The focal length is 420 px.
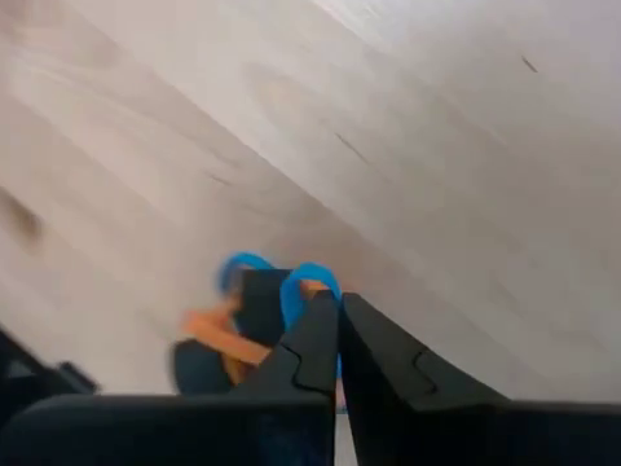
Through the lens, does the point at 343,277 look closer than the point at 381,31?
No

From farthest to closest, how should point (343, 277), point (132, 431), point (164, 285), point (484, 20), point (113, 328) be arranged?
point (113, 328)
point (164, 285)
point (343, 277)
point (484, 20)
point (132, 431)

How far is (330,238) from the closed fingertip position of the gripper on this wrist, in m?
0.04

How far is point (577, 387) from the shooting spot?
132mm

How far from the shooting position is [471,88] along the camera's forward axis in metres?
0.11

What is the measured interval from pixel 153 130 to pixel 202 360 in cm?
8.9

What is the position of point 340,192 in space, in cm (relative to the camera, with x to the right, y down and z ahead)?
(1.0, -1.3, 13.5)

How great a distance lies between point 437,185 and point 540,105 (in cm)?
3.2

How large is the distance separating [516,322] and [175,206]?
0.12 metres

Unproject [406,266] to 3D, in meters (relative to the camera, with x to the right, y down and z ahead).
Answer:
(0.031, 0.011, 0.136)

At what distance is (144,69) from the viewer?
14.2 cm

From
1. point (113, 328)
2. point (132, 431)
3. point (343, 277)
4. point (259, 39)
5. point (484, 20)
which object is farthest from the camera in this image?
point (113, 328)

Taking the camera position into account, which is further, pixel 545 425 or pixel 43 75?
pixel 43 75

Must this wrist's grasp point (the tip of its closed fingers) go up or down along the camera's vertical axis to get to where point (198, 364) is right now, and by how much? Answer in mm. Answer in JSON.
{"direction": "down", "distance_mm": 32}

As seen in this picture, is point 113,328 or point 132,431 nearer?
point 132,431

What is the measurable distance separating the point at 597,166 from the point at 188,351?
15.0 cm

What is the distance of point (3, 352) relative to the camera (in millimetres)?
237

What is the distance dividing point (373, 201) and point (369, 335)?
61mm

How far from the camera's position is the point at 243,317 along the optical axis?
0.14 meters

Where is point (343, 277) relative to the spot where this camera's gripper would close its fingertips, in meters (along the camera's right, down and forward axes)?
(0.003, -0.004, 0.037)

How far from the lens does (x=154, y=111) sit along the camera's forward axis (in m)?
0.15

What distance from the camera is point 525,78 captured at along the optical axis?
107 mm

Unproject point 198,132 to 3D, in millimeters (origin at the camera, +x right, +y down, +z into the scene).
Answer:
(-39, -35, 144)

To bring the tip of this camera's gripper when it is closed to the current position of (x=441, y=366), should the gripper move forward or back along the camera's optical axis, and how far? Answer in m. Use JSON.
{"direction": "back", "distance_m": 0.042}

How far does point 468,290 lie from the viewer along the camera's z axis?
13.2cm

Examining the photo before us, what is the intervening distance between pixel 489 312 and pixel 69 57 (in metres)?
0.17

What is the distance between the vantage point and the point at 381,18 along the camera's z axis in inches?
4.43
